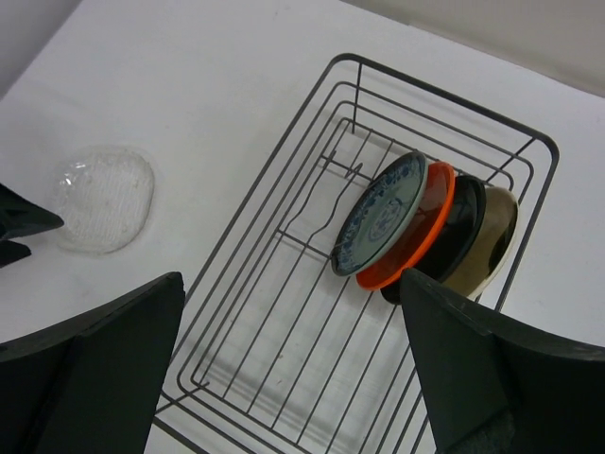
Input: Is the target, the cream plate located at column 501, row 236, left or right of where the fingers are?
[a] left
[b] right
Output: b
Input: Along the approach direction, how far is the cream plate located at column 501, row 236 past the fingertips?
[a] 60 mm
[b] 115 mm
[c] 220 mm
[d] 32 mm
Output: b
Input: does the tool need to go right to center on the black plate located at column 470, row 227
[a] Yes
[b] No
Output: a
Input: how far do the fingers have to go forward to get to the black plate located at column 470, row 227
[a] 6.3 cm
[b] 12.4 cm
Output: b
